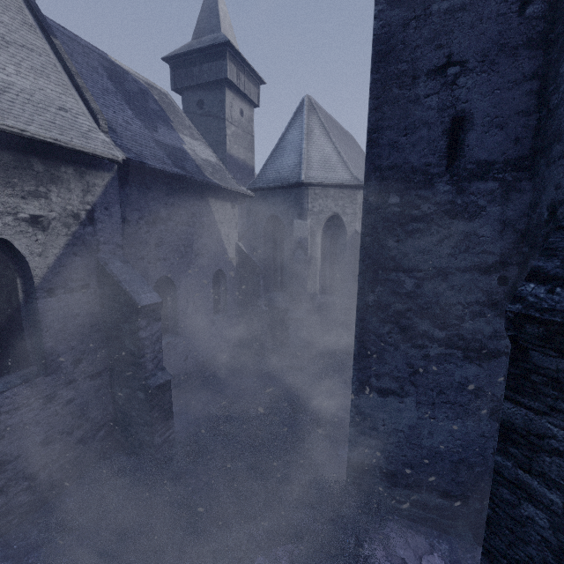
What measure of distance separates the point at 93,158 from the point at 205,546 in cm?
785

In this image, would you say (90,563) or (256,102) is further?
(256,102)

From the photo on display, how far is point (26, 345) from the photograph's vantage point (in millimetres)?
5582

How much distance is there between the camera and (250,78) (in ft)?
56.5

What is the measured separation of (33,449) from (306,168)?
11.8 metres

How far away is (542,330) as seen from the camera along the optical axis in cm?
181

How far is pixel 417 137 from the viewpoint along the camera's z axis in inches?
186

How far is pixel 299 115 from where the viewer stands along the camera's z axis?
1334 centimetres

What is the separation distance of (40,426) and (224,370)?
6.55m

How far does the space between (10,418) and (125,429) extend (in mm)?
2383

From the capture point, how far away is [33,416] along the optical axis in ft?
17.9

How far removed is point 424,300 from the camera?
4969mm

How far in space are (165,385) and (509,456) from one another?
6.59 meters

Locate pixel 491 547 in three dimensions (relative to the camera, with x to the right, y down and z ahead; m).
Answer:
(1.61, 2.04, 2.17)

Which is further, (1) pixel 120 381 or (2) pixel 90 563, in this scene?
(1) pixel 120 381

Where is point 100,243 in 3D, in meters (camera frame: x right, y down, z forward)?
(-4.15, -0.87, 6.43)

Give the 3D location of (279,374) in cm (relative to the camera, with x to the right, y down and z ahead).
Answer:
(-9, 371, 1138)

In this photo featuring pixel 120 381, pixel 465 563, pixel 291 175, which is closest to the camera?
pixel 465 563

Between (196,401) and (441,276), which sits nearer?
(441,276)

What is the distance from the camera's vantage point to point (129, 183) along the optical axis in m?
7.41

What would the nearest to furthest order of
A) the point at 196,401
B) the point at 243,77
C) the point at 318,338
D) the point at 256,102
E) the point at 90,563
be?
the point at 90,563, the point at 196,401, the point at 318,338, the point at 243,77, the point at 256,102

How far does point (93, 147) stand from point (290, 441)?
7.99 m

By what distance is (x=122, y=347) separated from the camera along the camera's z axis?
21.2 ft
